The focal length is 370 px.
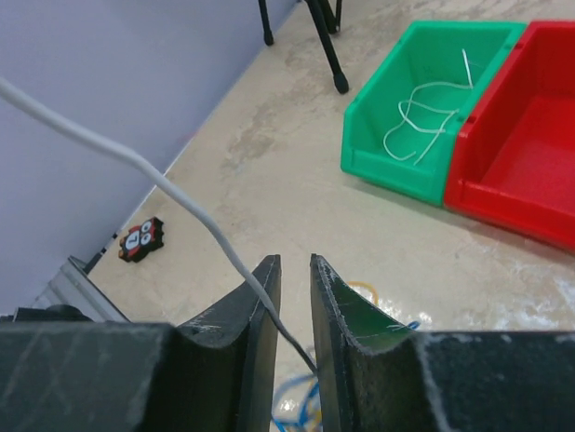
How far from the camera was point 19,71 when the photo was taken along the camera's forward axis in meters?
0.502

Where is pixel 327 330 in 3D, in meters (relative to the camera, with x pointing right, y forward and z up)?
(0.008, 0.076, -0.024)

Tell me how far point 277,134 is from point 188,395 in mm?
524

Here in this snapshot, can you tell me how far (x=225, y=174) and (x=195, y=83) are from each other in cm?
24.2

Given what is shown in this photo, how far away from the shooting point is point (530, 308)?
27.8 centimetres

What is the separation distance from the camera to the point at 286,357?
0.354m

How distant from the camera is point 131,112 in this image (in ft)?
2.027

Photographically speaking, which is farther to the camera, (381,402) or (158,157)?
(158,157)

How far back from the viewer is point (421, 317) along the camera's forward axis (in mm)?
314

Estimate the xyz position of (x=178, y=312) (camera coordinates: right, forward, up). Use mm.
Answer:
(-133, 449, -118)

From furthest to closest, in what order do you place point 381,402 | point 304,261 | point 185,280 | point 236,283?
point 185,280 → point 236,283 → point 304,261 → point 381,402

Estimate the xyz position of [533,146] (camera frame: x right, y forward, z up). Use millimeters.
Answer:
(237, 343, 67)

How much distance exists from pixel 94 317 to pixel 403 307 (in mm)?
423

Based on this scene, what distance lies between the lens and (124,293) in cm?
51.4

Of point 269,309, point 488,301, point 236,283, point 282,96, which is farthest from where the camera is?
point 282,96

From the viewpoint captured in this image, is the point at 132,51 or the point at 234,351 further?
the point at 132,51

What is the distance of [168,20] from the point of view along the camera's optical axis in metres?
0.620

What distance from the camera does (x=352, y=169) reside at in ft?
1.298

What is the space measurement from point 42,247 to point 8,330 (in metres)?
0.656

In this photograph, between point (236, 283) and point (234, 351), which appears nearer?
point (234, 351)

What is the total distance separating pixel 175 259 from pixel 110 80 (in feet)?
1.022

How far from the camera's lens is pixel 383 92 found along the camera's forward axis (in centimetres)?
39.8

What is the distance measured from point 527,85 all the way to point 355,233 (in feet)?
0.715
